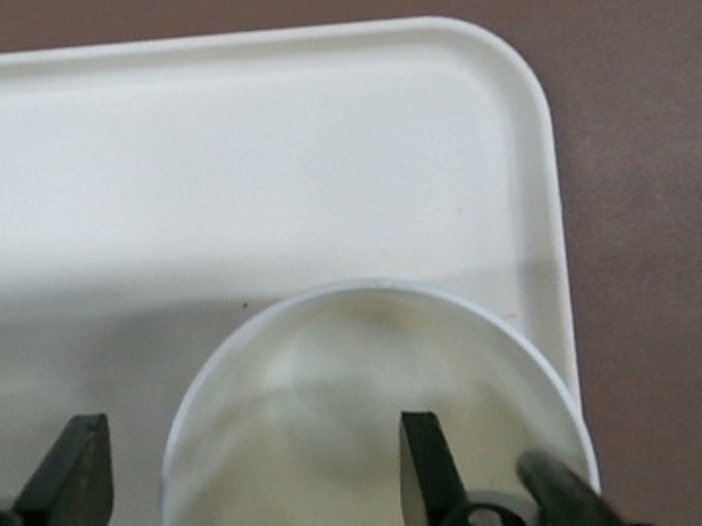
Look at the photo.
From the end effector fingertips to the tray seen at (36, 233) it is 10 cm.
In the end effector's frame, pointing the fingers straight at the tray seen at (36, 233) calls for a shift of 7 cm left and 3 cm up.
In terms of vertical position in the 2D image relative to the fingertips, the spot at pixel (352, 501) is further down.
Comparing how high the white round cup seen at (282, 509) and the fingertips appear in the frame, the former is lower.
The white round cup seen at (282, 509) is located 4 cm from the end effector's fingertips.
